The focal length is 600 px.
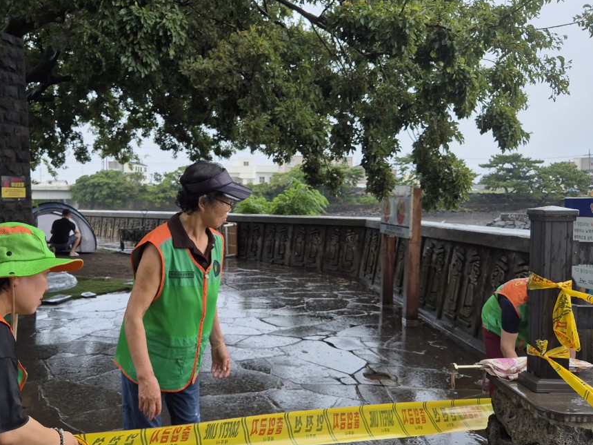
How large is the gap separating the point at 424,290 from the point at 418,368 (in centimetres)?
264

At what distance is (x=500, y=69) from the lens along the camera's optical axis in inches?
419

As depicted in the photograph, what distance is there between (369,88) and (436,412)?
7039 millimetres

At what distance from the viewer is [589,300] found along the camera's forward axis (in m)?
2.61

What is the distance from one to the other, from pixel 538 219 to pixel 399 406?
107 cm

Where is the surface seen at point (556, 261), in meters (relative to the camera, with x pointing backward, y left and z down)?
(-2.66, -1.10, 0.17)

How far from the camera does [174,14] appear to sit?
6.66 metres

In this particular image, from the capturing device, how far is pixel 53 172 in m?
19.5

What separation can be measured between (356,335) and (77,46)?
22.7 feet

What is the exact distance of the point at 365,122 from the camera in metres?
9.48

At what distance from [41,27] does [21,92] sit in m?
4.33

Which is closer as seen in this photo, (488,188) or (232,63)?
(232,63)

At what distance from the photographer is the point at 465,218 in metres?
19.9

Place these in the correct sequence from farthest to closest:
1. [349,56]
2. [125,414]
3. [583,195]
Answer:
[349,56], [583,195], [125,414]

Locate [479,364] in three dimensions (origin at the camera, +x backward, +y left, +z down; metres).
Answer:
(-3.09, -0.91, 0.71)

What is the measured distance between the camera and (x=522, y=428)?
8.77 ft

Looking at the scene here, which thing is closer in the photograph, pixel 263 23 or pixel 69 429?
pixel 69 429

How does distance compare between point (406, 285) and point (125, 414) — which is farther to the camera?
point (406, 285)

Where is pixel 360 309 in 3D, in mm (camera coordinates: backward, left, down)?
(-8644, -908, 1240)

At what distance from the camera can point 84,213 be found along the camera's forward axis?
2561cm

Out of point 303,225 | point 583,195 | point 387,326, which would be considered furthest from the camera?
point 303,225

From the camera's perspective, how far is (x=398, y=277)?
30.7 feet

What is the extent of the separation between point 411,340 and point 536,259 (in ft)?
14.2
